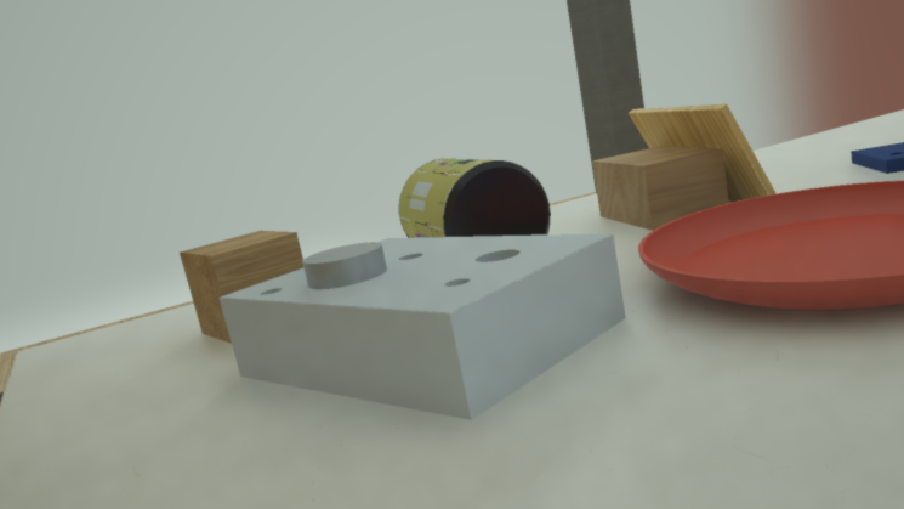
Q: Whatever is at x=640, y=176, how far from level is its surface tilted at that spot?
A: 89°.
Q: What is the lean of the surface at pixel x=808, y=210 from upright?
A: 55°.
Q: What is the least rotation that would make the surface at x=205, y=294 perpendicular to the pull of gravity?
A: 90°.
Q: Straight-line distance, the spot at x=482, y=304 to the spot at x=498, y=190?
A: 20.1 centimetres.
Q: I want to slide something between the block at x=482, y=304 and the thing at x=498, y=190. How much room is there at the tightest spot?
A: 3.1 centimetres.
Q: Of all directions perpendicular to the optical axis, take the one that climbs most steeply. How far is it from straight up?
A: 11°.
